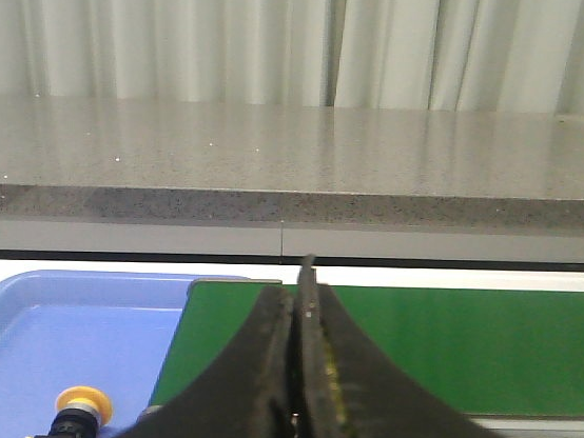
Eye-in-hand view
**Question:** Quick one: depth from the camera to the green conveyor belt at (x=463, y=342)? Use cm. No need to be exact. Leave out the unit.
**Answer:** 38

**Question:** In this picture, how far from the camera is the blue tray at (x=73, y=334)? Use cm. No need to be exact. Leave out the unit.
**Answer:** 48

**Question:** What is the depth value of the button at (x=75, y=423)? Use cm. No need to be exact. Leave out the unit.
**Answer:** 34

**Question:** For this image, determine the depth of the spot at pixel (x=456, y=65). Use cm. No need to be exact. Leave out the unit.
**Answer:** 114

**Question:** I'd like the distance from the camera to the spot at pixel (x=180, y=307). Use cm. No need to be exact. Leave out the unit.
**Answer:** 52

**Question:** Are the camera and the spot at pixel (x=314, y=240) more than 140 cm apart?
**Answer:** no

